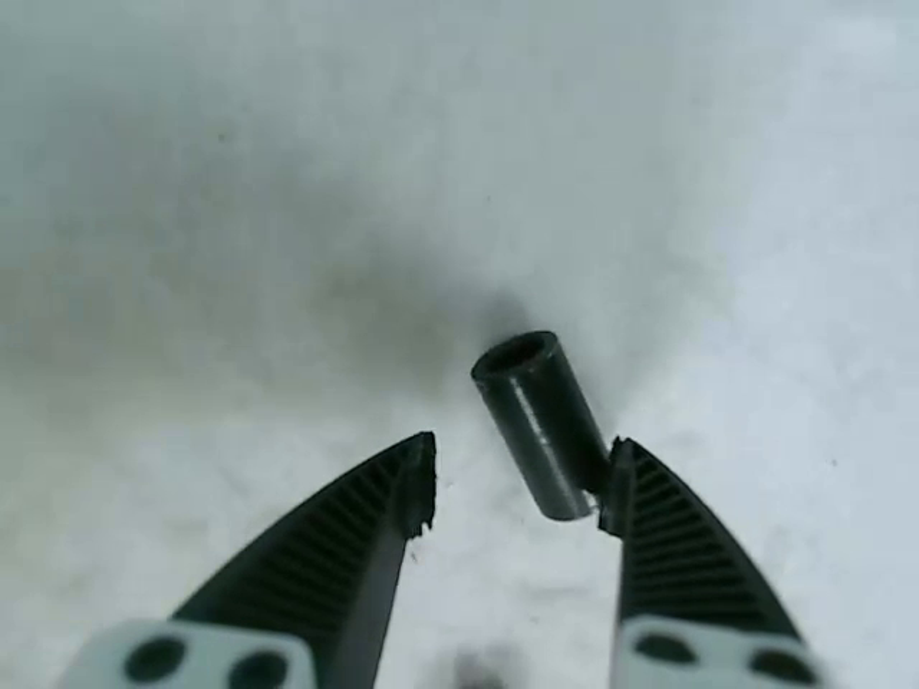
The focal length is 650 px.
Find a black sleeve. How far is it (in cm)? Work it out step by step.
Position in the image: (537, 416)
Opposite edges: (506, 340), (591, 511)
Span in pixels = √((591 − 506)² + (511 − 340)²) = 191 px
Physical span ≈ 3.5 cm
Distance from the camera = focal length × physical span / span in pixels = 650 × 3.5 / 191 = 11.9 cm
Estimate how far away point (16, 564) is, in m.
0.126
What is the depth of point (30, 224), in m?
0.108
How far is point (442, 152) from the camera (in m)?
0.113
